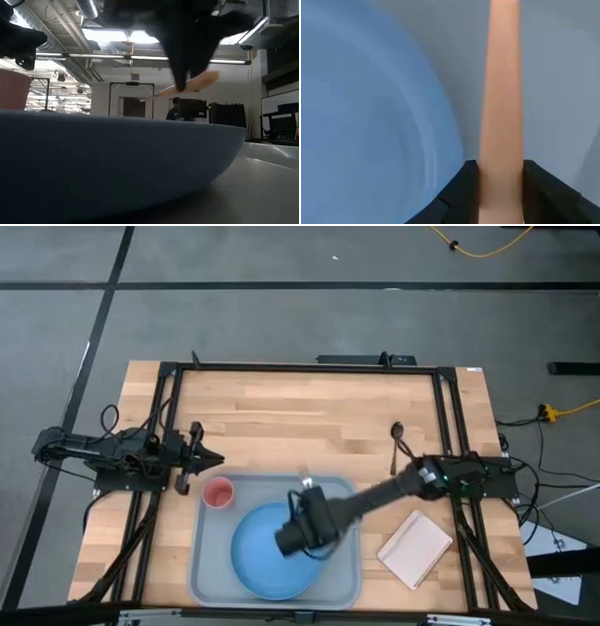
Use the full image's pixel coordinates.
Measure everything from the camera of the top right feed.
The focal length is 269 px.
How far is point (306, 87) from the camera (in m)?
0.171
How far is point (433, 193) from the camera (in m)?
0.191
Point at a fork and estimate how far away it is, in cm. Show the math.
Position in the image: (502, 76)
Opposite edges: (481, 125), (521, 126)
Span in the image = √((521 − 481)² + (126 − 125)²) = 40 px
Physical span ≈ 1.5 cm
Depth = focal length × physical span / span in the image = 269 × 1.5 / 40 = 10.1 cm
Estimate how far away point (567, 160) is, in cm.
19.8
